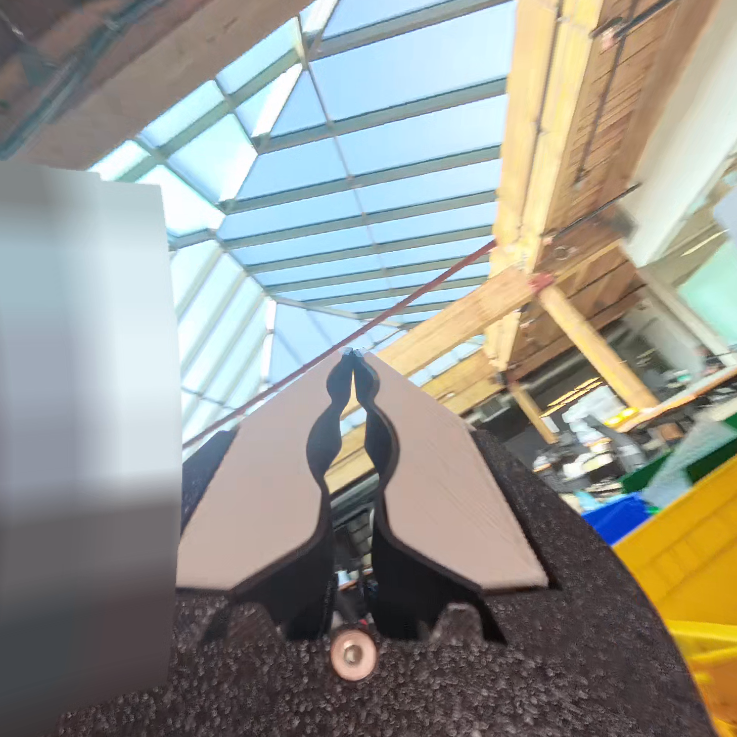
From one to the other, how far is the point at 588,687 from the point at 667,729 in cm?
1.0

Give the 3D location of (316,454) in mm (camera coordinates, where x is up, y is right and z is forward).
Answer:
(-20, -12, 89)

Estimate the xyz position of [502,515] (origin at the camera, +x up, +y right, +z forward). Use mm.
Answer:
(-27, 24, 74)

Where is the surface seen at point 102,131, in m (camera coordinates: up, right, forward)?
(1.030, -1.179, 1.823)

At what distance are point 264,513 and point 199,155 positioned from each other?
4.861m

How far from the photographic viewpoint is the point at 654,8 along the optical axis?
3.195m

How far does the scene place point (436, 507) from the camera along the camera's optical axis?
0.075 meters

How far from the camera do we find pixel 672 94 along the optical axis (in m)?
4.220

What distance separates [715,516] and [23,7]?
2.799m

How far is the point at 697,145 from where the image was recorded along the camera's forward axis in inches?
166.20

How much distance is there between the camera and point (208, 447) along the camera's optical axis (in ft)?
0.288

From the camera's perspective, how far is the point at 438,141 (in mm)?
4791

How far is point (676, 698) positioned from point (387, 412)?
0.069 m

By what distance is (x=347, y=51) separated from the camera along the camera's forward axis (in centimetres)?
379.8

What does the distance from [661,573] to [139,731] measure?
0.444m

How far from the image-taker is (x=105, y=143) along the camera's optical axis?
186.5 cm

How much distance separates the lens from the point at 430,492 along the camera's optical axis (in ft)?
0.257
